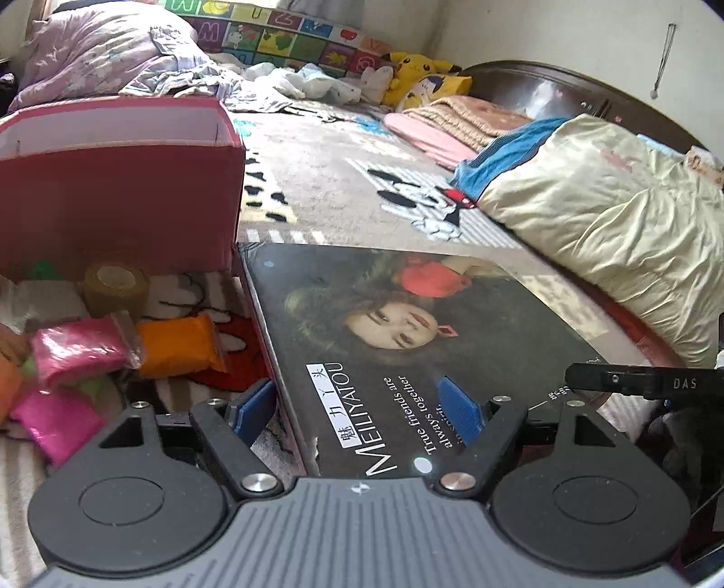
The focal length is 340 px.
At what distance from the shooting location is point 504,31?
3.684 feet

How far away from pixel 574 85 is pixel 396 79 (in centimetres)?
89.3

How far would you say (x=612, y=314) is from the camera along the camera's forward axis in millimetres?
461

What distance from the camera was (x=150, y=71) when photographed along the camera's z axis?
716 mm

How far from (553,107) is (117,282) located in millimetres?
1385

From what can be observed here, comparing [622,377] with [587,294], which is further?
[587,294]

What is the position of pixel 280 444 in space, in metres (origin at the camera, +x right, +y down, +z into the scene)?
(-0.042, 0.077, 0.167)

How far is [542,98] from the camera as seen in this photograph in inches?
39.24

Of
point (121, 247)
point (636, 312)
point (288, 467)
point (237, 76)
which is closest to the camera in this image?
point (288, 467)

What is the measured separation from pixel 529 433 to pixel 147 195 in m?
0.24

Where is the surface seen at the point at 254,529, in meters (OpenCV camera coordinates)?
(-0.017, 0.038, 0.045)

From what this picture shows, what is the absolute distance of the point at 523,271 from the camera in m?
0.46

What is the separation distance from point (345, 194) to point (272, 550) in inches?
18.21

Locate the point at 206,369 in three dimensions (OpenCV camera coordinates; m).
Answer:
(-0.091, 0.041, 0.186)

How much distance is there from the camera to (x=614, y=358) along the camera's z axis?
36.2cm

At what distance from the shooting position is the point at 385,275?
218 mm

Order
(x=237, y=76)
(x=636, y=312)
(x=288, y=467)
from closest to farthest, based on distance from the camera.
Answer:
(x=288, y=467) < (x=636, y=312) < (x=237, y=76)

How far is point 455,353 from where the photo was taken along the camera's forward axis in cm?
17.5

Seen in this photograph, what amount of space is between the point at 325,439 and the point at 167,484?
0.260ft

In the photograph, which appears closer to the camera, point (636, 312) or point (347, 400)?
point (347, 400)

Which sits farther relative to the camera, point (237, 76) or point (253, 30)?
point (253, 30)

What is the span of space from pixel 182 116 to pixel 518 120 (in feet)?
3.08

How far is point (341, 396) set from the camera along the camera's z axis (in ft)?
0.46
